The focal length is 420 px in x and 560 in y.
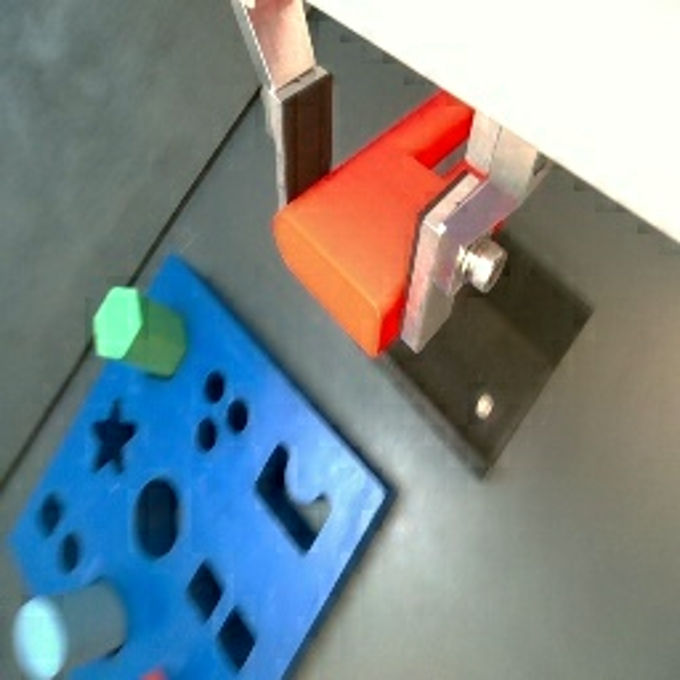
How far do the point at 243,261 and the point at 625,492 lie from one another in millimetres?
319

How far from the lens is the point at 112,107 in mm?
369

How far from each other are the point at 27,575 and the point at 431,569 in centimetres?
31.5

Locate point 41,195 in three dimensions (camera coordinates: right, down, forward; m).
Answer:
(-0.260, -0.099, 0.368)

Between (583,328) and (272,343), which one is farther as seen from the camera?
(272,343)

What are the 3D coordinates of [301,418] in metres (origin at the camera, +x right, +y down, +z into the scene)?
(-0.021, 0.038, 0.282)

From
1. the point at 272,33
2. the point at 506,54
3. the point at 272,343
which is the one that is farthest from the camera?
the point at 272,343

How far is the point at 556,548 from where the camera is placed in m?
0.265

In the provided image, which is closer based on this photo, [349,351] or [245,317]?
[349,351]

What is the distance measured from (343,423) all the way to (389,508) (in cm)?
5.9

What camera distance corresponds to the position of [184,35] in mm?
372

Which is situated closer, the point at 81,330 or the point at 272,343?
the point at 272,343

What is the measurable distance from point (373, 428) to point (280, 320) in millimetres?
107

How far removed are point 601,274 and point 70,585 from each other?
425mm

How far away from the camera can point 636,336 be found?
0.273m

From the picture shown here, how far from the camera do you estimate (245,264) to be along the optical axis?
0.379 m

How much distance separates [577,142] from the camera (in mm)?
65

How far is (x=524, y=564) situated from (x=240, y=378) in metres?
0.214

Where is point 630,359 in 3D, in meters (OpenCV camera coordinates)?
(0.197, 0.009, 0.271)

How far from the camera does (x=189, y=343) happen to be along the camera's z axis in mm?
321

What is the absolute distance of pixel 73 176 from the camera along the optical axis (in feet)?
1.221

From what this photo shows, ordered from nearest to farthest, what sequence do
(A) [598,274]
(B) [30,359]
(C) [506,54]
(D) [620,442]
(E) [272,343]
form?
(C) [506,54] → (D) [620,442] → (A) [598,274] → (E) [272,343] → (B) [30,359]

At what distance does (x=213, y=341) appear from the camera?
1.032 ft
